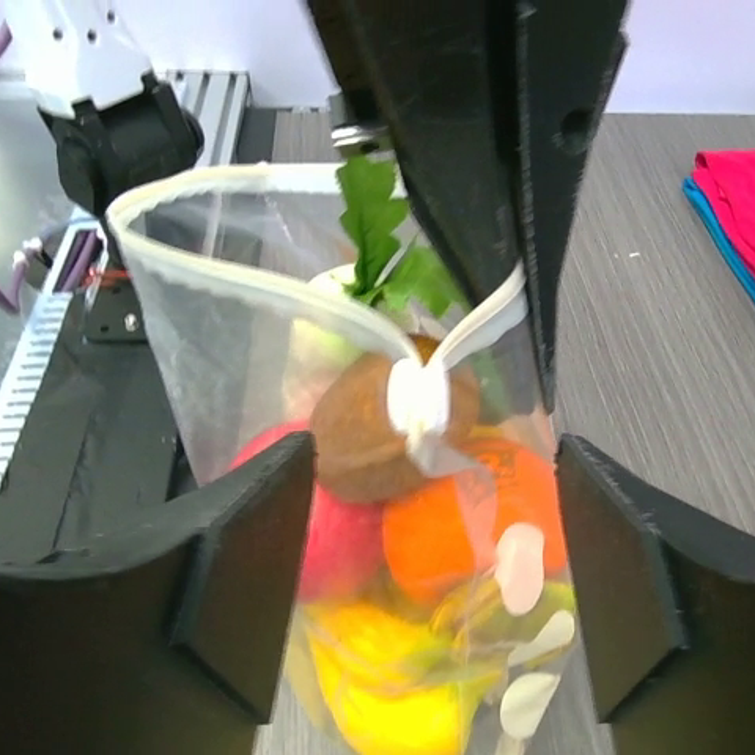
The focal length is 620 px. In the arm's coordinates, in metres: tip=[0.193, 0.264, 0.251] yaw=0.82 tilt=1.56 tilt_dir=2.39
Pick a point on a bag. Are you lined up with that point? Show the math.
Bag: at (433, 625)
Spot straight below the gripper: (432, 450)
Gap right in the image ≈ 0.010 m
Gap up in the image ≈ -0.006 m
Image right, in the arm's axes = (cos(yaw), sin(yaw)) = (cos(0.82), sin(0.82)) = (0.682, 0.731)
Image up, in the arm's axes = (-sin(yaw), cos(yaw)) = (-0.731, 0.682)
Move = gap right · image right + gap up · image up = 0.010 · (0.682, 0.731) + (-0.006) · (-0.731, 0.682) = (0.011, 0.003) m
Target = tip + move = (0.193, 0.264) + (0.011, 0.003) = (0.204, 0.267) m
Distance to move = √(0.011² + 0.003²) = 0.011 m
Lined up (within 0.02 m)? 0.011 < 0.02, so yes
